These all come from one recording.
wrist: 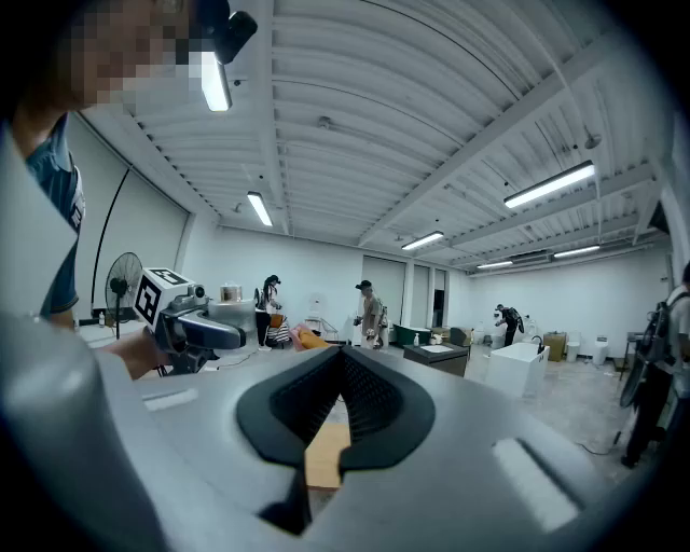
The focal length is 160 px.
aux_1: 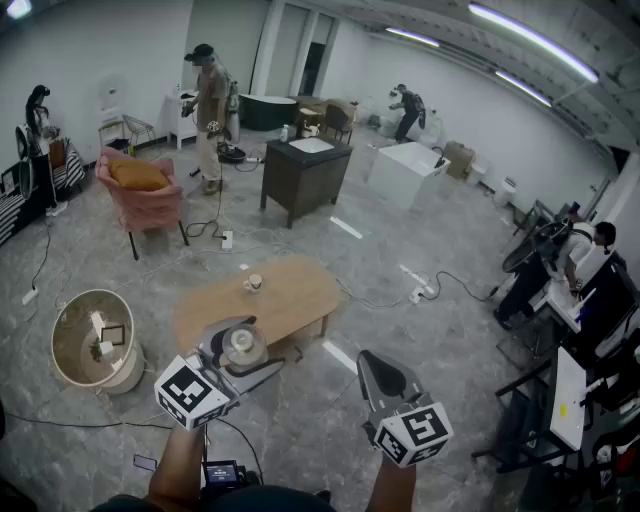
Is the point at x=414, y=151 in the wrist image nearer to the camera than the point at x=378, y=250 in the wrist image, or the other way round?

point at x=414, y=151 in the wrist image

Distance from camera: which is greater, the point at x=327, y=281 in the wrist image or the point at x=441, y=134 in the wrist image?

point at x=327, y=281 in the wrist image

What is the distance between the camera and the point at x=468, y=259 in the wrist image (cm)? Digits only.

460

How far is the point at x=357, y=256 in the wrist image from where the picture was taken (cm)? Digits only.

479

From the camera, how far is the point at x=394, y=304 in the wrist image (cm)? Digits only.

494

